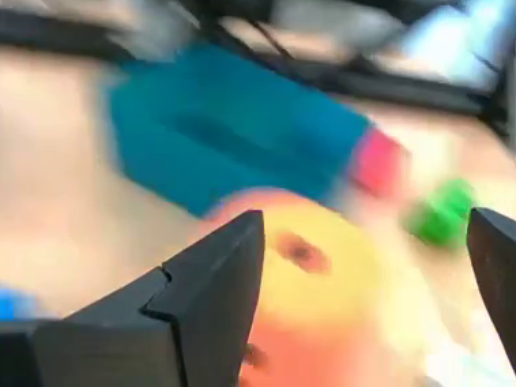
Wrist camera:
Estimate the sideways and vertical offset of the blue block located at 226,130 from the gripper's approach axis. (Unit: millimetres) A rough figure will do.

99 mm left / 69 mm down

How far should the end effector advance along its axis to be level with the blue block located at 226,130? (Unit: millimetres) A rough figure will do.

290 mm

